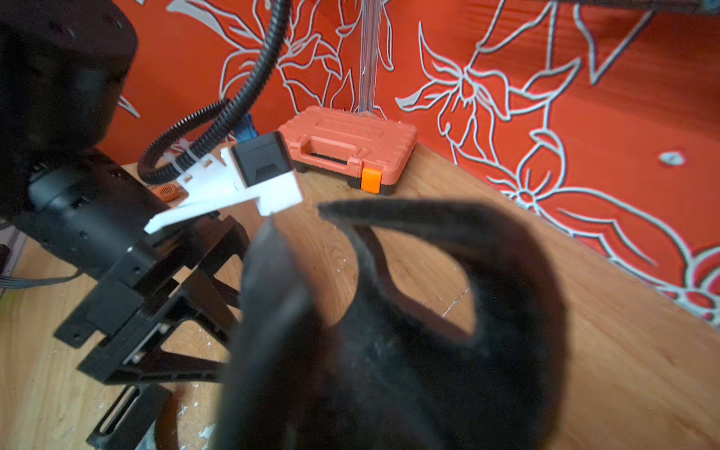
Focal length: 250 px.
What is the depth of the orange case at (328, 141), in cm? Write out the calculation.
True size: about 26.6 cm
Edges: (278, 129), (406, 162)
Size in the image = sqrt((406 - 278)^2 + (162 - 129)^2) = 132 px
Depth = focal length * true size / size in the image = 250 * 26.6 / 132 = 50.4 cm
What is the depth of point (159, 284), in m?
0.143
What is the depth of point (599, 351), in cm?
27.4
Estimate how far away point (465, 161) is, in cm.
55.9
